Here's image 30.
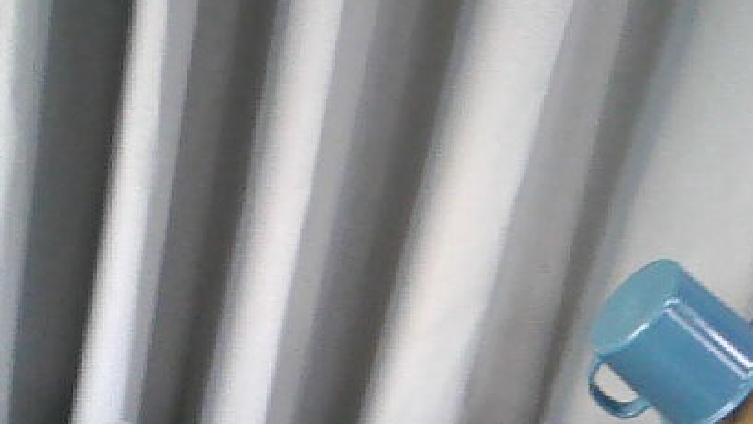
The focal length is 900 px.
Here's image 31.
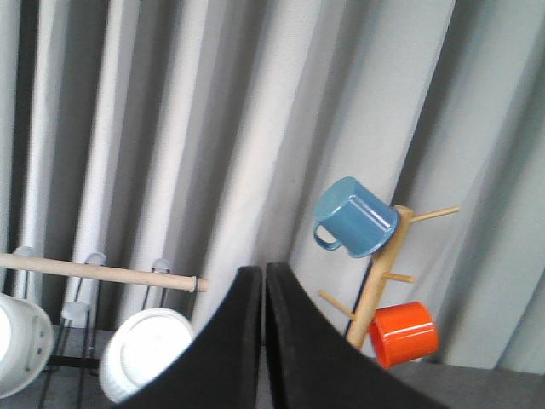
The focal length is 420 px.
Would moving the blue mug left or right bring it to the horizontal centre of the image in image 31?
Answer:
left
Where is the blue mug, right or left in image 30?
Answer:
right
